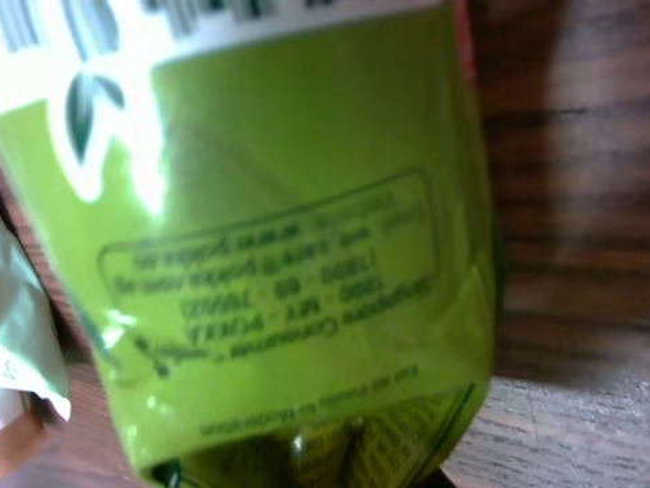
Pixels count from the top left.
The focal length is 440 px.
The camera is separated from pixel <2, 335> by 18.0 centimetres.
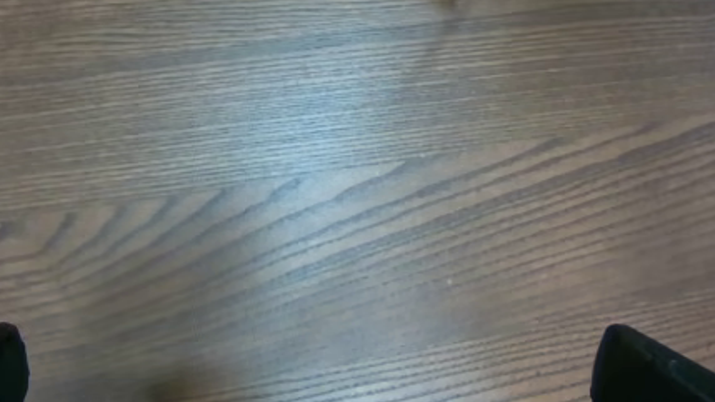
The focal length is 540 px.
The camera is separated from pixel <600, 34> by 39.3 centimetres.
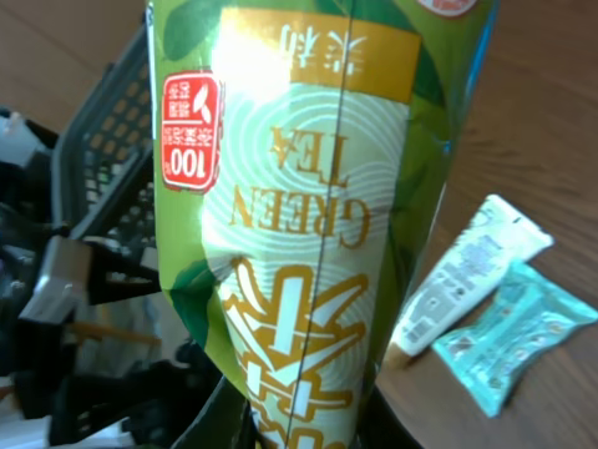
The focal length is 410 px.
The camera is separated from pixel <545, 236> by 41.2 centimetres.
